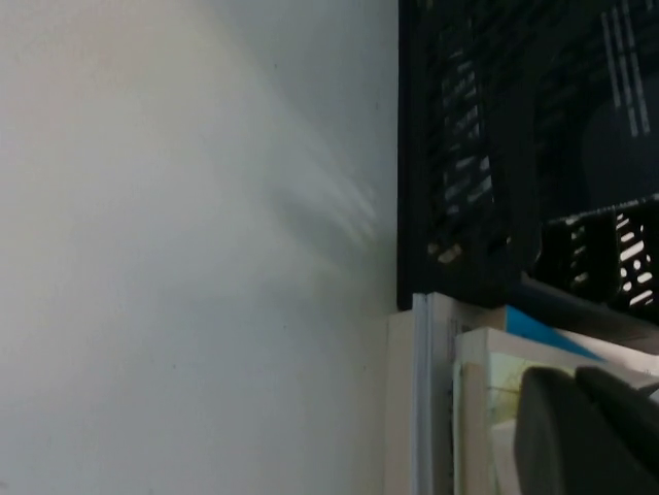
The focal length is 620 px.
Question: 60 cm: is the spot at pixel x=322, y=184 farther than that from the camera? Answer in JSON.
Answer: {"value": false}

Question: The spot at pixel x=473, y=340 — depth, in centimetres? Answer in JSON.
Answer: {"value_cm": 32.3}

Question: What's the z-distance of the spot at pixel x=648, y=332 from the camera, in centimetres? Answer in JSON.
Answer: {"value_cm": 43.2}

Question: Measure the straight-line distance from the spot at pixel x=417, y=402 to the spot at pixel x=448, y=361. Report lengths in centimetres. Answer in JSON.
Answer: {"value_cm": 3.0}

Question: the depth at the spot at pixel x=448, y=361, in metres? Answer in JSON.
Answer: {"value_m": 0.350}

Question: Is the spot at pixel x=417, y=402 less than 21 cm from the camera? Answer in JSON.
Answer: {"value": false}

